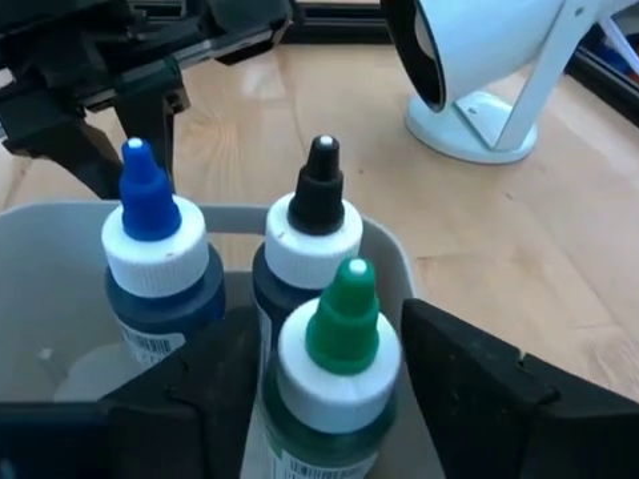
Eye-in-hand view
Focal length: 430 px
> Would a left-to-right scan of this photo reach the green-tipped bottle at [342, 334] before the blue-tipped food coloring bottle at [149, 260]?
A. yes B. no
B
> Sliding the green-tipped bottle at [342, 334] straight sideways in the image until it meets the blue-tipped food coloring bottle at [149, 260], which direction would it travel: right or left?
A. right B. left
B
